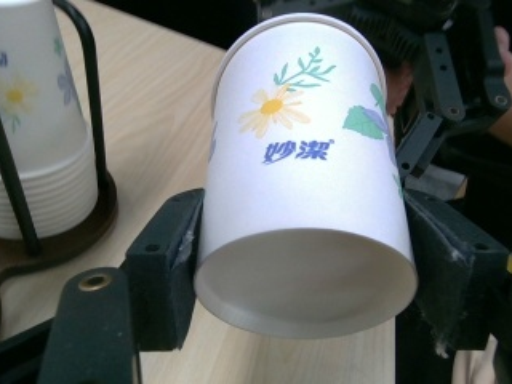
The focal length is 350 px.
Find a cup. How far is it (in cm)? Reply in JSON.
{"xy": [304, 160], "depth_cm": 7.3}
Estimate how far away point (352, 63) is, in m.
0.095
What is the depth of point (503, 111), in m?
0.147
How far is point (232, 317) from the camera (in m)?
0.087
